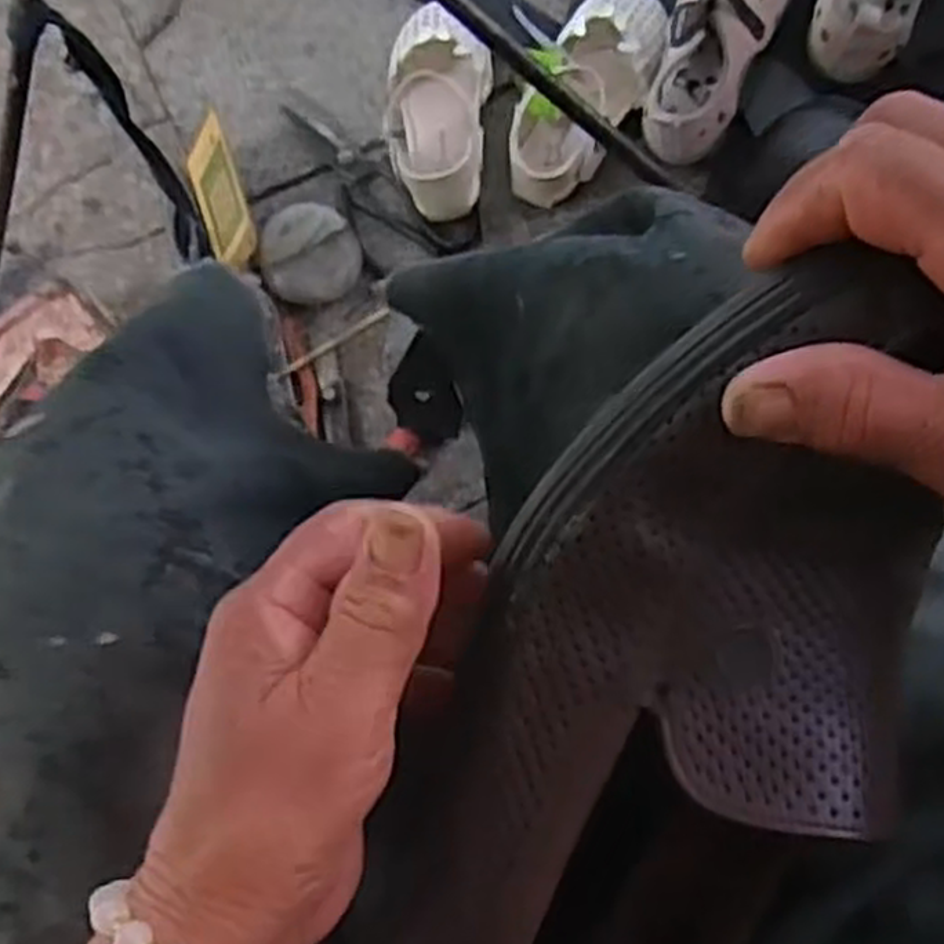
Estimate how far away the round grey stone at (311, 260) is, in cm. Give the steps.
Opposite edges: (311, 201), (311, 308)
True span ~ 8.0 cm
Span in the image = 308 - 201 = 107 px
Focal length ~ 1050 px
Depth = focal length * true span / span in the image = 1050 * 8.0 / 107 = 78.5 cm
